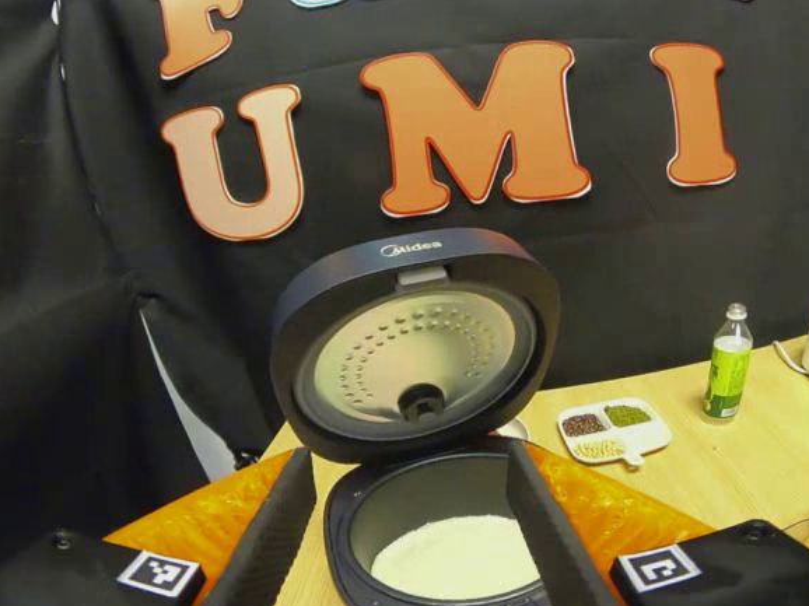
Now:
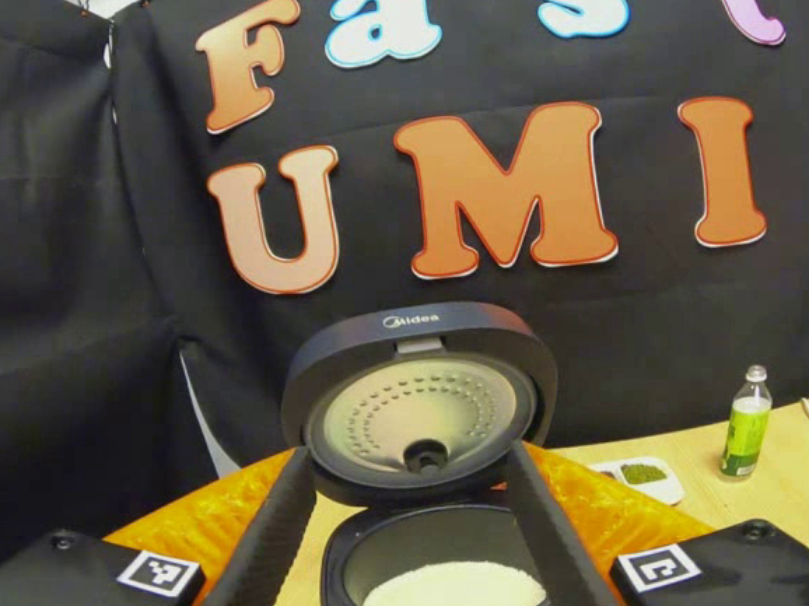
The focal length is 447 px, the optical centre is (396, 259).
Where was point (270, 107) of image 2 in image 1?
[228, 49]
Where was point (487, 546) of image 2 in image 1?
[493, 498]
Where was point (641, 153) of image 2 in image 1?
[613, 93]
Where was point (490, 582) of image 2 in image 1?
[502, 539]
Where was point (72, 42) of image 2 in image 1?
[19, 0]
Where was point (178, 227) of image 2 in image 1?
[132, 179]
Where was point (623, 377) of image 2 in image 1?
[599, 317]
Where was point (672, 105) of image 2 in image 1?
[644, 49]
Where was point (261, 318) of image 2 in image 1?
[223, 268]
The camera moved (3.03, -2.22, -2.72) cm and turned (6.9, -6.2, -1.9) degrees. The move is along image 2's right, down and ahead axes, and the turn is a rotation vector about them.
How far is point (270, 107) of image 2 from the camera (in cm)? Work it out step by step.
Same point in image 1: (228, 49)
Lens distortion: too large to triangulate
Depth ≈ 86.5 cm
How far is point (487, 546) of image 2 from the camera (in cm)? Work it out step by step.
Same point in image 1: (493, 498)
Lens distortion: too large to triangulate
Depth ≈ 37.8 cm
